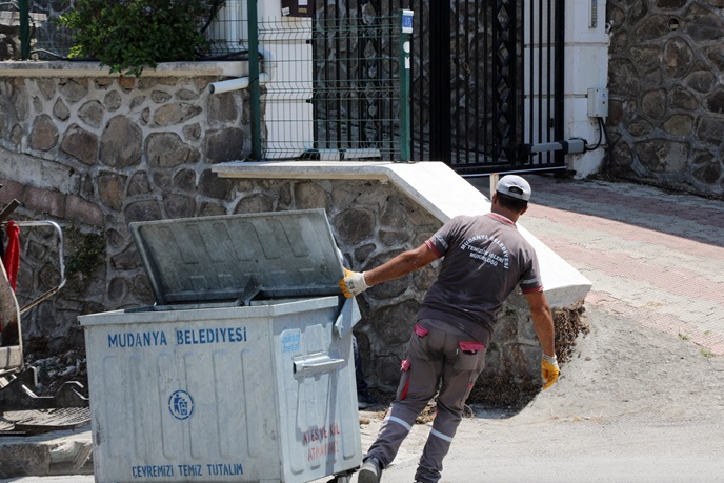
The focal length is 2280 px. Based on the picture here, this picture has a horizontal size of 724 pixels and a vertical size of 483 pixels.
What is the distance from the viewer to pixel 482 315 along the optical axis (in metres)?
12.3

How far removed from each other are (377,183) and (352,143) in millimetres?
2218

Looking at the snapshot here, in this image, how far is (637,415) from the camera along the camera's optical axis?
49.9 ft

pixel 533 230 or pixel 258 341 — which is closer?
pixel 258 341

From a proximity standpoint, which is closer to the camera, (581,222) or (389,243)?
(389,243)

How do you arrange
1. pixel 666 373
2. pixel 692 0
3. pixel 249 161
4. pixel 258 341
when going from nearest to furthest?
1. pixel 258 341
2. pixel 666 373
3. pixel 249 161
4. pixel 692 0

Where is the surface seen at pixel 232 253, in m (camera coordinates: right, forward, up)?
(-0.71, 12.51, -0.06)

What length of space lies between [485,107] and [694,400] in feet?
27.6

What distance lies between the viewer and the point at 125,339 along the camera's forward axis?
11265 millimetres

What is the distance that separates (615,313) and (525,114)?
795 cm

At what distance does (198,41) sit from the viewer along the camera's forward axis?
19.3 metres

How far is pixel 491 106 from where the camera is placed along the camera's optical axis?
82.9ft

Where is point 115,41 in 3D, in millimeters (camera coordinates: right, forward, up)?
(-2054, 19008, 1664)

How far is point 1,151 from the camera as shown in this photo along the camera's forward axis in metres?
21.0

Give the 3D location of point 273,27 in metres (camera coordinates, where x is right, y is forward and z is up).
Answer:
(-0.74, 19.06, 1.78)

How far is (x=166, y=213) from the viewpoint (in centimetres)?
1937

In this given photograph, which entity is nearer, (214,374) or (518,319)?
(214,374)

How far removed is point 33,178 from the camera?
20.6 meters

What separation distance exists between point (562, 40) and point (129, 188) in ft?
22.1

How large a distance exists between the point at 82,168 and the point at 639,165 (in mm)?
7562

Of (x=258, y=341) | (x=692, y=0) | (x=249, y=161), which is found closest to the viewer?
(x=258, y=341)

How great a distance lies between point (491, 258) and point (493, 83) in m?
11.5

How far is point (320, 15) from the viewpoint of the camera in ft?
94.0
